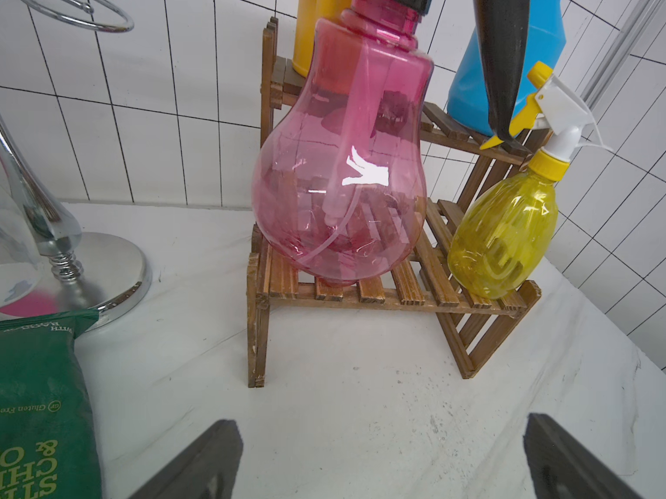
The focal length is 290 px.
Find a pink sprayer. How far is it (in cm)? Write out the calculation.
Position in the image: (339, 180)
Endpoints: (269, 135), (419, 143)
Span in pixels = √((419 - 269)² + (143 - 135)²) = 150 px
Physical span ≈ 10.7 cm
Depth = focal length · physical span / span in pixels = 290 · 10.7 / 150 = 20.7 cm
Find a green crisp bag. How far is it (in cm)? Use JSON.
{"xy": [36, 484], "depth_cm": 20.7}
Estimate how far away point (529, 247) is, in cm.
27.3
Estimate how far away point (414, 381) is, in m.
0.39
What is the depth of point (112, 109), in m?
0.41
